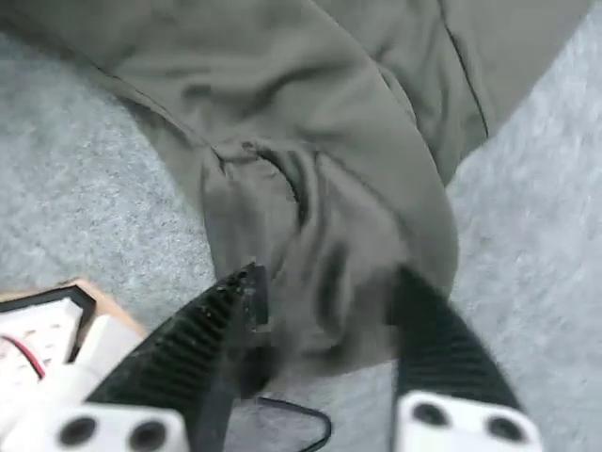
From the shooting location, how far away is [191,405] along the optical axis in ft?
0.270

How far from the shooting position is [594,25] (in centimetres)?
22.2

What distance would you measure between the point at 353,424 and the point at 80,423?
0.693 ft

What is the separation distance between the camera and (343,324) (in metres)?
0.215

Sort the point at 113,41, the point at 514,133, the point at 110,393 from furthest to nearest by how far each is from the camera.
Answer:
1. the point at 514,133
2. the point at 113,41
3. the point at 110,393

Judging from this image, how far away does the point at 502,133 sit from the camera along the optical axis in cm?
22.7

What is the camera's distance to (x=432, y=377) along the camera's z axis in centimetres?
8.6

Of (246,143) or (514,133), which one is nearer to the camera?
(246,143)

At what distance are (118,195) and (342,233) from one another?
107 mm

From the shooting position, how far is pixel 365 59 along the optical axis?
195 mm

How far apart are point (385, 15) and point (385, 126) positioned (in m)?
0.053

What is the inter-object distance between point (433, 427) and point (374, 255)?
0.456 ft

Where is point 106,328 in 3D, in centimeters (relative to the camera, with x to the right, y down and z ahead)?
(-7.9, 4.5, 17.8)

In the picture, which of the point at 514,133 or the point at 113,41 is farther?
the point at 514,133

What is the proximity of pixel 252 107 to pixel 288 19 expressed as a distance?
0.138ft

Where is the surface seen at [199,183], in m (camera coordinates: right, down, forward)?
(-0.045, -0.018, 0.202)

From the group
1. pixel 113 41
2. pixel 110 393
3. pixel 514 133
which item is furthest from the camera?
pixel 514 133

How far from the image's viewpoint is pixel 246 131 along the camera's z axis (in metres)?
0.196

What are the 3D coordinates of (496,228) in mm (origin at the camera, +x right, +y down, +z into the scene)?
(112, 4, 240)

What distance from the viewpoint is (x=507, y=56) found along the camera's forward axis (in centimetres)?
21.8

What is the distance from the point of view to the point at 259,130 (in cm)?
19.7

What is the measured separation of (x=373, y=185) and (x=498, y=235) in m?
0.087
